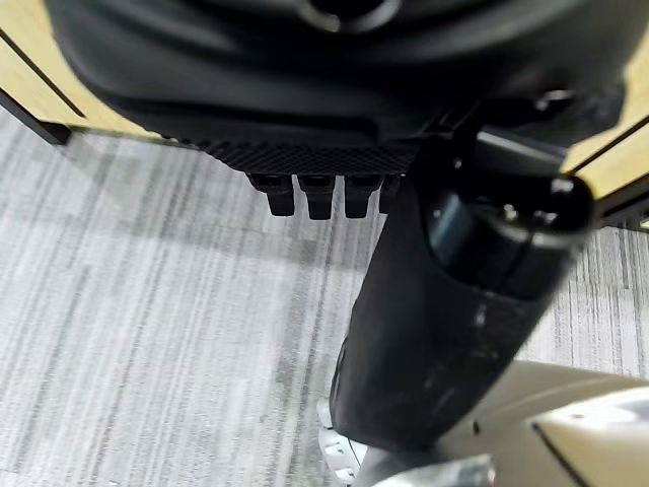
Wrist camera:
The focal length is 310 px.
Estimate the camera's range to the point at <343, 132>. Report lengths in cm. 6.1 cm
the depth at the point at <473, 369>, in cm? 6.7 cm
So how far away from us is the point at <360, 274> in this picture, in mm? 610 mm
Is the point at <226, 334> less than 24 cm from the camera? no
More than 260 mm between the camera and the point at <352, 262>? yes
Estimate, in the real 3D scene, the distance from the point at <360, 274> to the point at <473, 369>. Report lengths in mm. 543 mm
